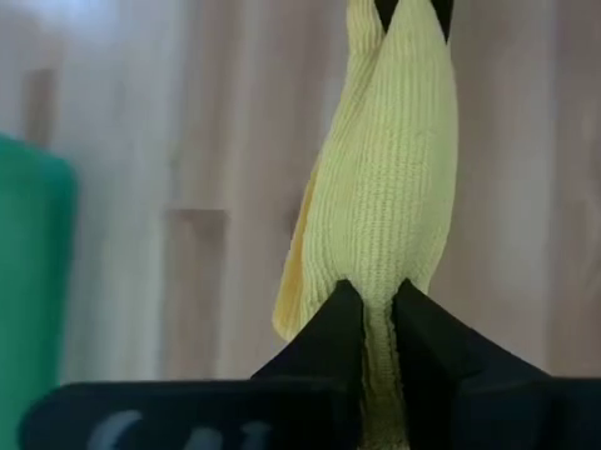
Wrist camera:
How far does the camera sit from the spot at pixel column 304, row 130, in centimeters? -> Roughly 16.8 centimeters.
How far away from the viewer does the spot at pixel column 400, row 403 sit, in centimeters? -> Depth: 8.6 centimeters.
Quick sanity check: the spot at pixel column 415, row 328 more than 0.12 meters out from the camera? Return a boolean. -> False
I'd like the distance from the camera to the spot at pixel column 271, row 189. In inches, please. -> 6.8 inches from the camera.
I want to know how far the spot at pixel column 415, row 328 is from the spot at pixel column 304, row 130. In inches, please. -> Just about 4.3 inches.
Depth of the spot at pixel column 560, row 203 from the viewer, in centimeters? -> Estimated at 12.5 centimeters.
